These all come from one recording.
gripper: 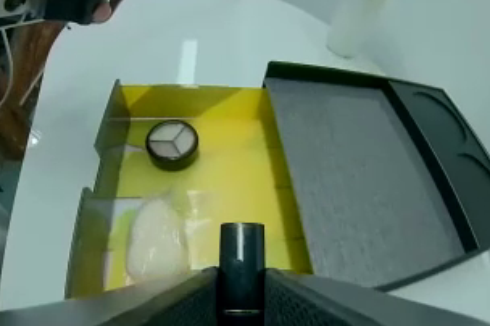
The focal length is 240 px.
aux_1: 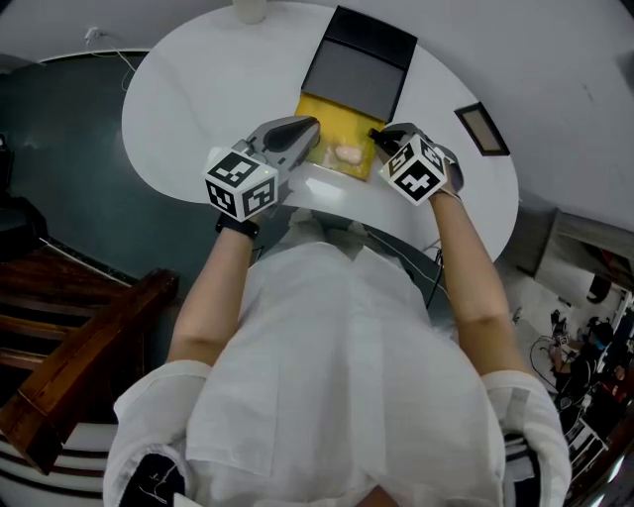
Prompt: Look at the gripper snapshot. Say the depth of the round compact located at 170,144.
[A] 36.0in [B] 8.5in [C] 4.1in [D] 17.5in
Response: [B] 8.5in

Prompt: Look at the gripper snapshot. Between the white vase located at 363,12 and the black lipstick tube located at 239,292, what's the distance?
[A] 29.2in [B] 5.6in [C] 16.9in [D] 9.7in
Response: [C] 16.9in

